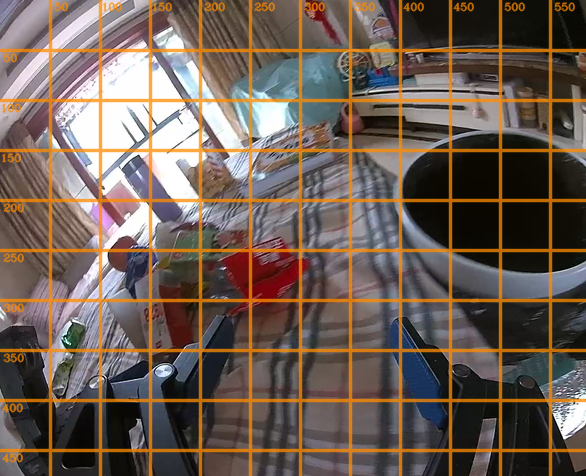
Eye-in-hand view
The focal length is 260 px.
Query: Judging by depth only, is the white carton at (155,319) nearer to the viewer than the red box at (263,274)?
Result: no
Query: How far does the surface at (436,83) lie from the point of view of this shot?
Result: 1.060 m.
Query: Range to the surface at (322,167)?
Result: Looks like 0.360 m.
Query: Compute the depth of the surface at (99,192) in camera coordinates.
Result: It's roughly 2.102 m from the lens.
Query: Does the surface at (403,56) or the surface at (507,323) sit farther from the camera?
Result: Farther: the surface at (403,56)
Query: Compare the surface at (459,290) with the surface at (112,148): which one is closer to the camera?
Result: The surface at (459,290) is nearer the lens.
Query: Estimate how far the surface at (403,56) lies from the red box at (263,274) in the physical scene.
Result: Best guess: 1.686 m.
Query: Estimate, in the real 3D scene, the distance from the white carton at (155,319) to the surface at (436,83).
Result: approx 1.563 m
